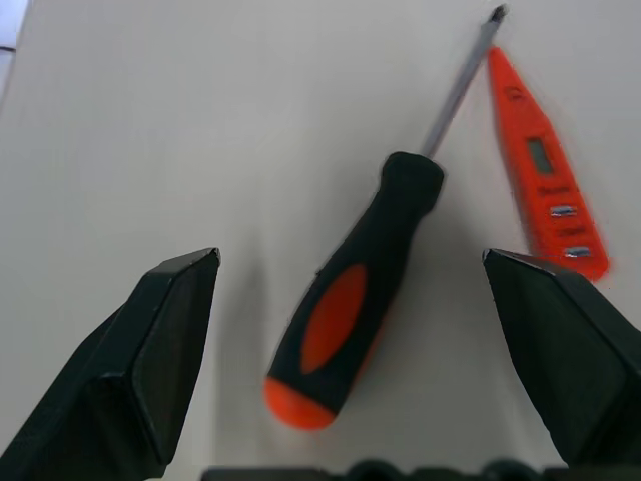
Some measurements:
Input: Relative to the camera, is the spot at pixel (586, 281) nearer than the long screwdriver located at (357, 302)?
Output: Yes
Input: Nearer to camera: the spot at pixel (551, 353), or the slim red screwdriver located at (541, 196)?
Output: spot at pixel (551, 353)
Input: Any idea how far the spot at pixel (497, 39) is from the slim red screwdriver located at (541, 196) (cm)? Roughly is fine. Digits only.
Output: 8
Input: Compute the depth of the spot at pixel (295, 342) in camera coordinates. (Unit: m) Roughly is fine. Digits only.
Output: 0.11
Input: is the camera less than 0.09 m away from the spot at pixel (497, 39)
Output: No
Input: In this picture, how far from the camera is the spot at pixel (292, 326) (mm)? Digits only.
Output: 111
